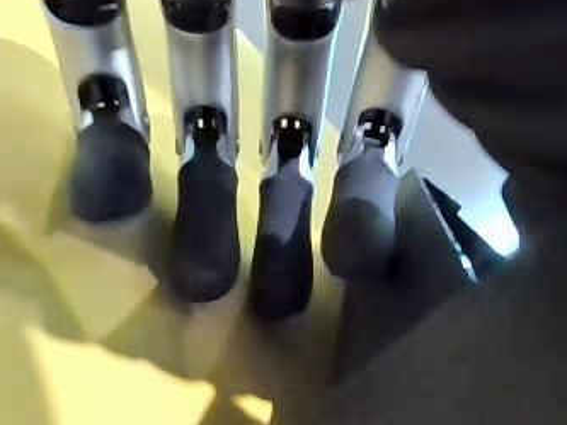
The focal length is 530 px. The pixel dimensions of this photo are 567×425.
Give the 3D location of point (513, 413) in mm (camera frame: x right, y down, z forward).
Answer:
(36, 32, 83)

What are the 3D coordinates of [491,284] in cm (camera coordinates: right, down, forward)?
(4.1, 1.5, 10.7)

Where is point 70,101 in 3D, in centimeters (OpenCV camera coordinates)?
(-4.7, -2.4, 11.6)

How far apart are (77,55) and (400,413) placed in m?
0.09

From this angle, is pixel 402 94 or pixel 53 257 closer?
pixel 53 257

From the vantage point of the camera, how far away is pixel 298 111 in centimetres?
13.5

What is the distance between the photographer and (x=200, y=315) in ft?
0.39

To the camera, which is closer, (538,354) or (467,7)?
(467,7)

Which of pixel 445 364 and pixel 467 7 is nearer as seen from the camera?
pixel 467 7

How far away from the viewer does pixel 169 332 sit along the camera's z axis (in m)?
0.11

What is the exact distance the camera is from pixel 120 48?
0.10m

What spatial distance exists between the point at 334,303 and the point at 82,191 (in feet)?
0.28

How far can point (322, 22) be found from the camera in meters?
0.11

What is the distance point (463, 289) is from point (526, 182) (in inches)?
0.99

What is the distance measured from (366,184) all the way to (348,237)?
0.01 m

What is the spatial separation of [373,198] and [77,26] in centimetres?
8.1

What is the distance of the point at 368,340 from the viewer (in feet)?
0.42

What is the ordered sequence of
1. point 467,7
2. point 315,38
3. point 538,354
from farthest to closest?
1. point 315,38
2. point 538,354
3. point 467,7

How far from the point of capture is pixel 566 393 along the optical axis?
79 mm

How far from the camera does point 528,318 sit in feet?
0.31

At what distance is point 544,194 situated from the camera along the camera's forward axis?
0.10 meters

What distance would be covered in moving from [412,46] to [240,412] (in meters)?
0.08

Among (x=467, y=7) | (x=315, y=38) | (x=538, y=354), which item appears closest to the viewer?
(x=467, y=7)
